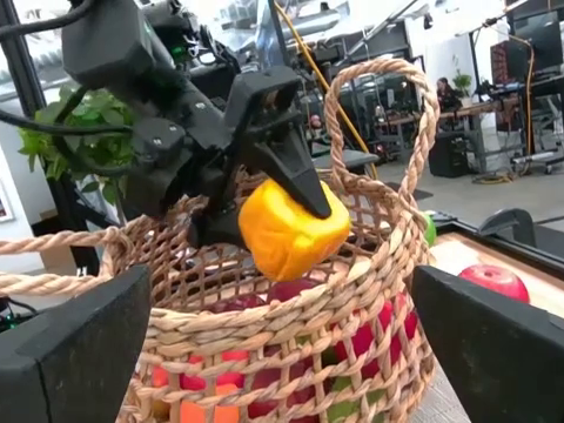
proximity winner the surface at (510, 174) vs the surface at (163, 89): The surface at (163, 89)
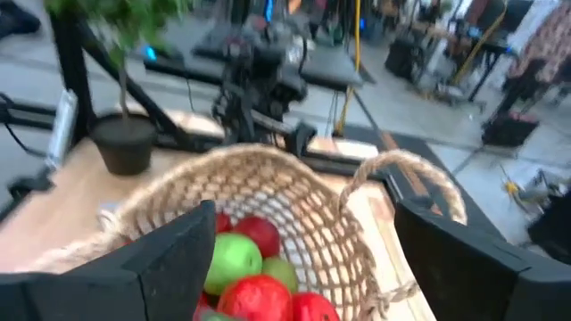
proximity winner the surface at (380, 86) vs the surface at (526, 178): The surface at (526, 178)
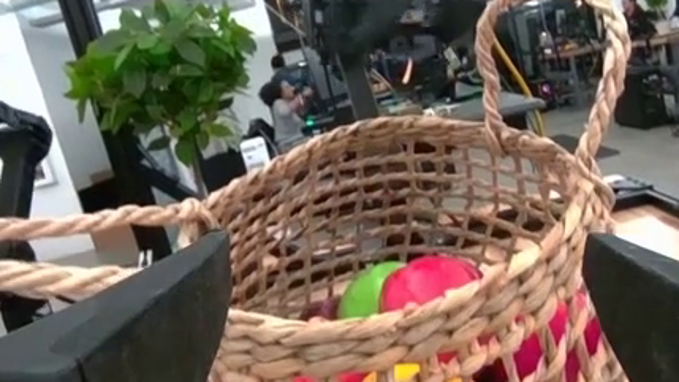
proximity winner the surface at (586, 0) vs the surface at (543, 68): The surface at (586, 0)
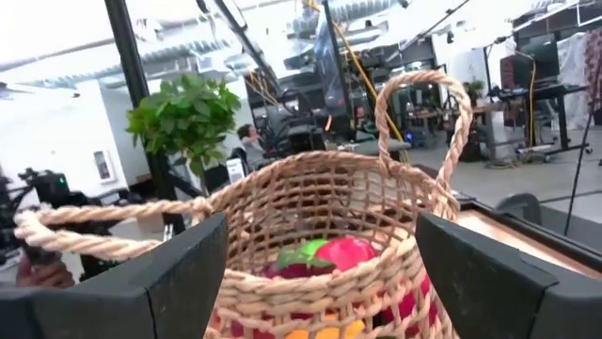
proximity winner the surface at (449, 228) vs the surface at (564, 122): The surface at (449, 228)
